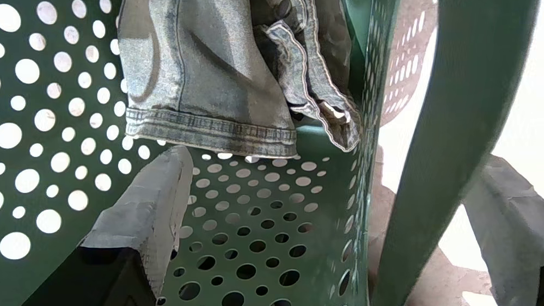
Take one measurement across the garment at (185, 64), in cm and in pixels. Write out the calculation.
Actual size ≈ 13.8 cm
Endpoints: (122, 64), (266, 64)
Size in the image = 266 - 122 = 144 px
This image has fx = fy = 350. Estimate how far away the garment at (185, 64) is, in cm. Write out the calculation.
Distance = focal length · actual size / size in the image = 350 · 13.8 / 144 = 33.5 cm
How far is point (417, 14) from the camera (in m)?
0.361
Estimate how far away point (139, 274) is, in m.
0.079
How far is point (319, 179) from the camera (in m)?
0.401
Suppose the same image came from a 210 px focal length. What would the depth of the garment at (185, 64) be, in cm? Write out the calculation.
Distance = focal length · actual size / size in the image = 210 · 13.8 / 144 = 20.1 cm
